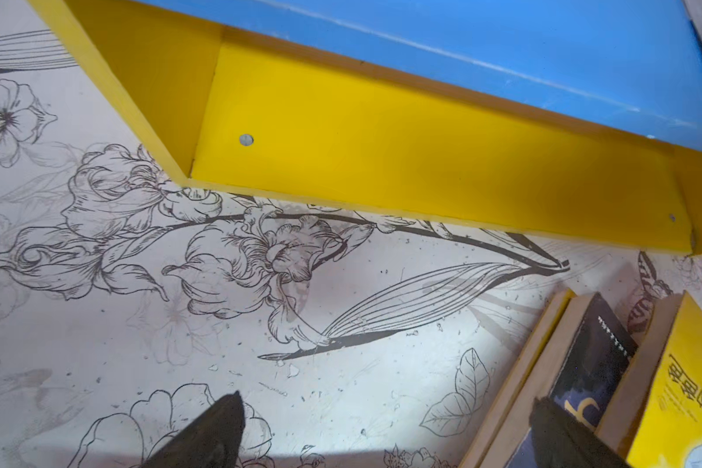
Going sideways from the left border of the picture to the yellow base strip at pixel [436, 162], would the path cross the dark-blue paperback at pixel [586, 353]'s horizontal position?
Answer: no
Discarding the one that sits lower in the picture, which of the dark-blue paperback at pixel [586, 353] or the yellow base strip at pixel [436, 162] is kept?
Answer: the yellow base strip
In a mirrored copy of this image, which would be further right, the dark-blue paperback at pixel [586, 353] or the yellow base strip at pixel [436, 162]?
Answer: the yellow base strip
